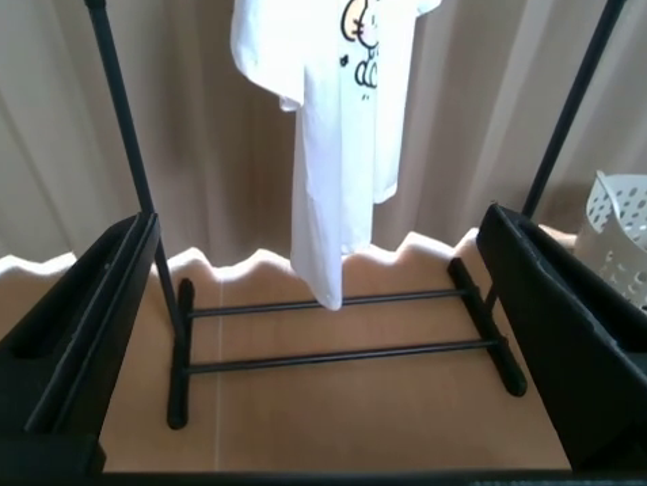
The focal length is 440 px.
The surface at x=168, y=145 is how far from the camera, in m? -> Roughly 0.999 meters.
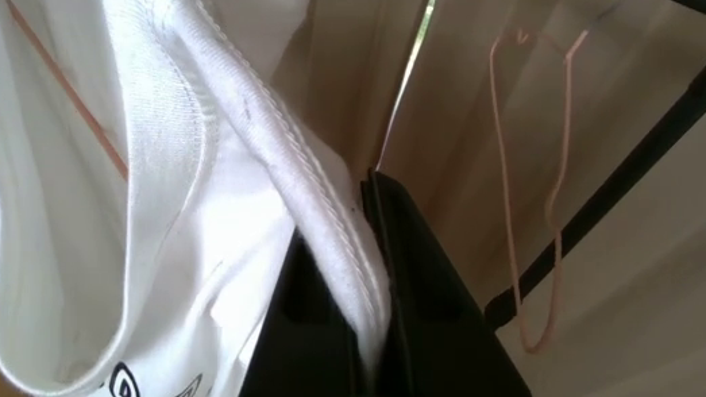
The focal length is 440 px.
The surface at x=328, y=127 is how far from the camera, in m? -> Roughly 1.079 meters.
